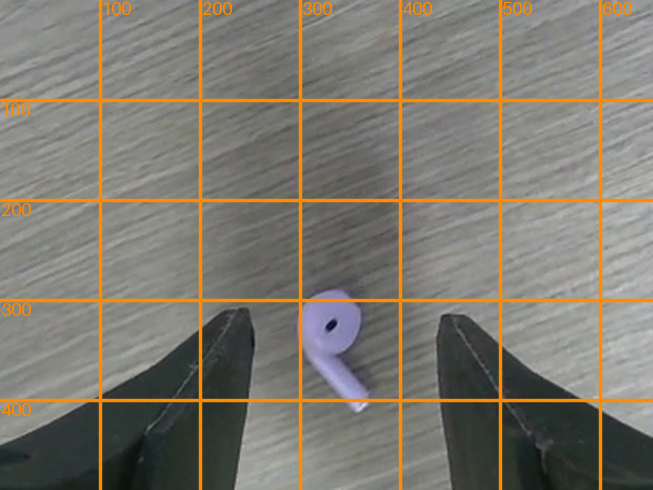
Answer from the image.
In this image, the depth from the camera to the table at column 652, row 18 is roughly 16.9 centimeters.
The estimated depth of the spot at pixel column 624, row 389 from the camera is 18.5 centimeters.
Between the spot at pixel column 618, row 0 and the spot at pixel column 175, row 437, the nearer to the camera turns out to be the spot at pixel column 175, row 437.
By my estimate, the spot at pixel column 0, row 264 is 19.1 centimeters from the camera.
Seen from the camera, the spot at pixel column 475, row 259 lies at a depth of 18.2 centimeters.
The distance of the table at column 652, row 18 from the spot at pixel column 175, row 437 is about 14.9 centimeters.
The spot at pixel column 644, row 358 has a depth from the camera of 18.3 centimeters.
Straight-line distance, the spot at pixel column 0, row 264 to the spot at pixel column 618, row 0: 17.2 centimeters.
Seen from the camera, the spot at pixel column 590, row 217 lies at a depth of 17.8 centimeters.
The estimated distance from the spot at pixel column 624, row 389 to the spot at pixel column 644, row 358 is 1.0 centimeters.
